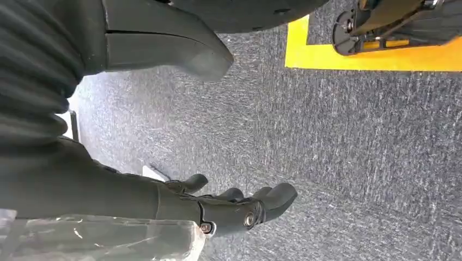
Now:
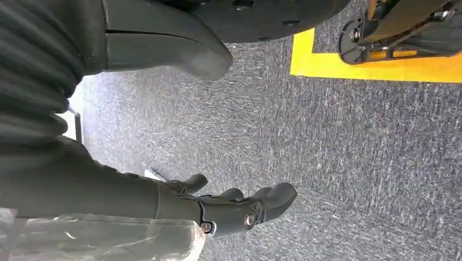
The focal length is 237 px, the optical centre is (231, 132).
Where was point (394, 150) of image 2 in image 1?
[388, 139]
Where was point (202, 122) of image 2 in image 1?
[199, 117]
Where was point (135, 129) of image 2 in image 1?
[132, 125]
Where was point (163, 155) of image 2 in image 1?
[160, 150]
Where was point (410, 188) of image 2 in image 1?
[404, 176]
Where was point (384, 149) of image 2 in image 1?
[378, 138]
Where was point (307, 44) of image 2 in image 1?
[301, 36]
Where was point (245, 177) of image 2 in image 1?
[243, 170]
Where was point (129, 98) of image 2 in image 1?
[125, 94]
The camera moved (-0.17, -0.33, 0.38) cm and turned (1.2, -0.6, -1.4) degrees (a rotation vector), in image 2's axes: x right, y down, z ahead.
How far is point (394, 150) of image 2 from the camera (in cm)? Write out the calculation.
In image 1: (388, 139)
Lens distortion: small
Without the rotation = (388, 139) rotated by (-1.2, 0.6, 1.4) degrees = (391, 148)
Shift in x = 391 - 394 = -3 px, too small to triangulate
Depth by eye ~ 40.4 cm
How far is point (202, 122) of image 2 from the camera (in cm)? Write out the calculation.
In image 1: (199, 117)
Lens distortion: small
Without the rotation = (199, 117) rotated by (-1.2, 0.6, 1.4) degrees = (202, 121)
Shift in y = 121 - 122 = -1 px, too small to triangulate
Depth by eye ~ 74.8 cm
